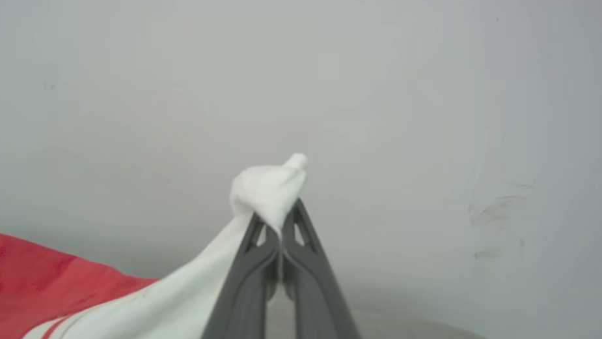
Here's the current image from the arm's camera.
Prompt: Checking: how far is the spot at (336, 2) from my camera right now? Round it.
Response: About 0.41 m from the camera.

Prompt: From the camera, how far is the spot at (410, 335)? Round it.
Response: It's about 0.45 m away.

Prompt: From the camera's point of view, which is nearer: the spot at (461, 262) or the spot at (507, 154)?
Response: The spot at (507, 154), I think.

